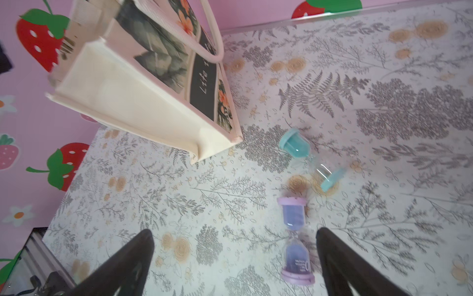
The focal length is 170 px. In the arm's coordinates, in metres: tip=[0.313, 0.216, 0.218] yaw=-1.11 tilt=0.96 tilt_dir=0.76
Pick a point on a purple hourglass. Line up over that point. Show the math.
Purple hourglass: pixel (295, 240)
Going straight down, the gripper lands at: (282, 232)
Gap right in the picture ≈ 0.021 m
Gap up in the picture ≈ -0.009 m
Picture right, in the arm's axes = (cos(yaw), sin(yaw)) = (cos(-1.11), sin(-1.11)) = (0.445, -0.896)
Picture up, in the arm's axes = (-sin(yaw), cos(yaw)) = (0.896, 0.445)
Move = gap right × picture right + gap up × picture up = 0.021 × (0.445, -0.896) + (-0.009) × (0.896, 0.445) = (0.001, -0.023) m
Target = tip + move = (0.313, 0.216) + (0.001, -0.023) = (0.314, 0.193) m
Distance to move = √(0.001² + (-0.023)²) = 0.023 m
Lined up to begin with (within 0.02 m)? 0.023 ≥ 0.02, so no
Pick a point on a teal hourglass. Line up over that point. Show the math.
Teal hourglass: pixel (296, 144)
Going straight down, the gripper lands at: (282, 232)
Gap right in the picture ≈ 0.041 m
Gap up in the picture ≈ 0.124 m
Picture right, in the arm's axes = (cos(yaw), sin(yaw)) = (cos(-1.11), sin(-1.11)) = (0.445, -0.896)
Picture up, in the arm's axes = (-sin(yaw), cos(yaw)) = (0.896, 0.445)
Move = gap right × picture right + gap up × picture up = 0.041 × (0.445, -0.896) + 0.124 × (0.896, 0.445) = (0.129, 0.018) m
Target = tip + move = (0.313, 0.216) + (0.129, 0.018) = (0.442, 0.234) m
Distance to move = √(0.129² + 0.018²) = 0.130 m
Lined up to begin with (within 0.02 m)? 0.130 ≥ 0.02, so no
